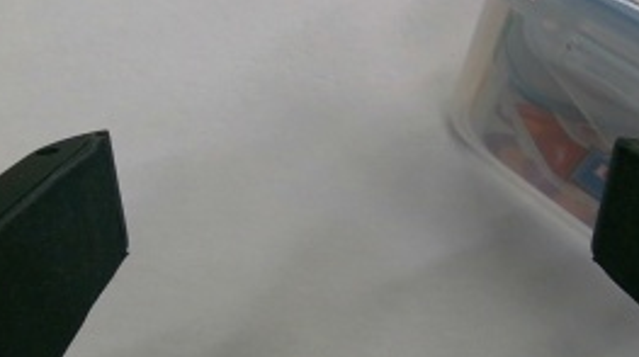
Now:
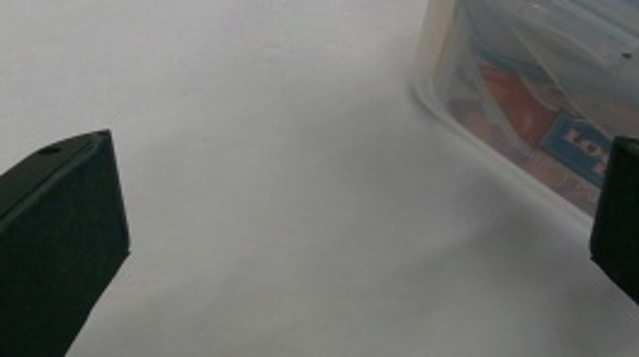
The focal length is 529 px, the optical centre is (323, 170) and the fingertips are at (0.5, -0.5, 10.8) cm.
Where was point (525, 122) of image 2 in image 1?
[557, 157]
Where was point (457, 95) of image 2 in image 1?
[493, 130]
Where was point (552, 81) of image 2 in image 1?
[587, 120]
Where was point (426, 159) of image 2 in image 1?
[460, 186]
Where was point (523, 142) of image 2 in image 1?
[554, 174]
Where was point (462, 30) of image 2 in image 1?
[502, 70]
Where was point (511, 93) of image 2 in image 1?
[545, 129]
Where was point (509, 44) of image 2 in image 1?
[547, 86]
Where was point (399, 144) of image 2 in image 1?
[433, 172]
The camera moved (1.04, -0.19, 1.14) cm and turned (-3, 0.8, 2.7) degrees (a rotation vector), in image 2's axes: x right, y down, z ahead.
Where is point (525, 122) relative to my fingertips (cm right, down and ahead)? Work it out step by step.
Same point in image 1: (557, 157)
Lens distortion: small
Corrected for the turn = (557, 157) rotated by (3, -0.8, -2.7) degrees = (547, 119)
Shift in x = 547 − 525 = 22 px
Pixels from centre = 547 − 323 = 224 px
Depth = (focal length × move right − pixels from centre × move ahead) / shift = (529 × 1.04 − 224 × 1.14) / 22 = (550.16 − 255.36) / 22 = 294.8 / 22 = 13.4 cm
Right of the camera = (x − centre x) × depth / focal length = (525 − 323) × 13.4 / 529 = 5.1 cm
Down from the camera = (y − centre y) × depth / focal length = (122 − 170) × 13.4 / 529 = -1.2 cm
From the fingertips = (right, down, depth) − fingertips = (5.1, -1.2, 13.4) − (0.5, -0.5, 10.8) = (4.6, -0.7, 2.6) cm
Between the fingers? no
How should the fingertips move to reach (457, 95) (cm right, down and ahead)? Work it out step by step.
Same point in image 1: (493, 130)
Lens distortion: small
Corrected for the turn = (493, 130) rotated by (3, -0.8, -2.7) degrees = (483, 94)
Shift in x = 483 − 457 = 26 px
Pixels from centre = 483 − 323 = 160 px
Depth = (focal length × move right − pixels from centre × move ahead) / shift = (529 × 1.04 − 160 × 1.14) / 26 = (550.16 − 182.4) / 26 = 367.76 / 26 = 14.1 cm
Right of the camera = (x − centre x) × depth / focal length = (457 − 323) × 14.1 / 529 = 3.6 cm
Down from the camera = (y − centre y) × depth / focal length = (95 − 170) × 14.1 / 529 = -2.0 cm
From the fingertips = (right, down, depth) − fingertips = (3.6, -2.0, 14.1) − (0.5, -0.5, 10.8) = (3.1, -1.5, 3.3) cm
Between the fingers? no
